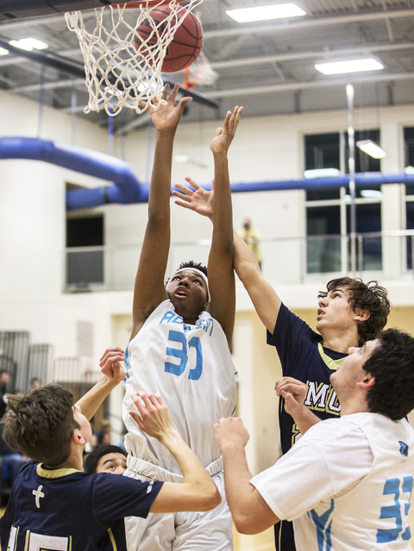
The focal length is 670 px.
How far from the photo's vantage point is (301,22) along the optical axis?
37.5ft

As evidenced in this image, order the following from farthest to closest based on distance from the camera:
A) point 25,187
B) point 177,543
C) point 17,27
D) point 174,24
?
point 25,187 > point 17,27 > point 174,24 > point 177,543

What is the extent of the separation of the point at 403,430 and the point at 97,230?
605 inches

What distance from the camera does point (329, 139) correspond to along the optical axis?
51.9 ft

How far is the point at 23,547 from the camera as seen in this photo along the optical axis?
2223 millimetres

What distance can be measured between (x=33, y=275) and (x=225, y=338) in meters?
11.7

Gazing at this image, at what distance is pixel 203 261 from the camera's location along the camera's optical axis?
12.6 m

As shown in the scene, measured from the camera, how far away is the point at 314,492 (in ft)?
6.58

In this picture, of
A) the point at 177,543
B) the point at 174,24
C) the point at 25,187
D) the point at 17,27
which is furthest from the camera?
the point at 25,187

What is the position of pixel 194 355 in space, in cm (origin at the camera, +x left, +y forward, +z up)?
(5, 290, -34)

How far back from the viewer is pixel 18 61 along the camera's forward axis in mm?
13156

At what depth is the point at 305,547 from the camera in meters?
2.23

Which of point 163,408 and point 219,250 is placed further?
point 219,250

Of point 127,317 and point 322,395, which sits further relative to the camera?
point 127,317

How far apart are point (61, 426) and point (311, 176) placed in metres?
14.3

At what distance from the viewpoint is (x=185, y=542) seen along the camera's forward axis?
2.65 meters

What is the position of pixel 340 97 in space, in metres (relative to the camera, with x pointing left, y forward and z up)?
(-3.07, 15.43, 4.10)

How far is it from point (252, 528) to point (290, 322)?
1.29 meters

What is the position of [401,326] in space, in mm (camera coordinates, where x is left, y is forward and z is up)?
(-3512, 12102, -927)

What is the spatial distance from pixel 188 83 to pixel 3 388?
6.16 meters

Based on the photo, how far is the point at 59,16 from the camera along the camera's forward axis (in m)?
11.2

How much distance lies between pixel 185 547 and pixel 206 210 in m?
1.55

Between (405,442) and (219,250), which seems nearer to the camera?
(405,442)
